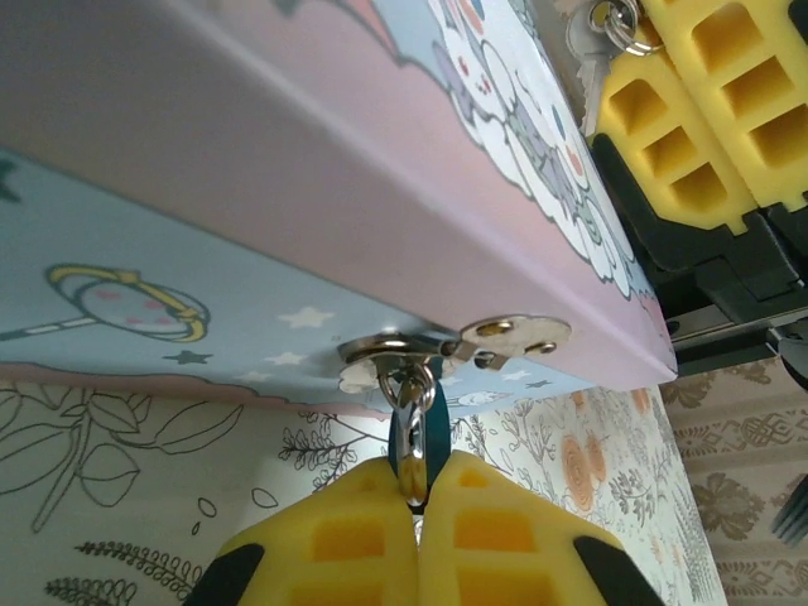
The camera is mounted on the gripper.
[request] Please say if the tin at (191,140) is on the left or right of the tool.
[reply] left
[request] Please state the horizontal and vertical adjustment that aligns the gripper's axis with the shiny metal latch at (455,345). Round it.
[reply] 0 centimetres right, then 4 centimetres up
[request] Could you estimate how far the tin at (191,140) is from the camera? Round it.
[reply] 3 centimetres
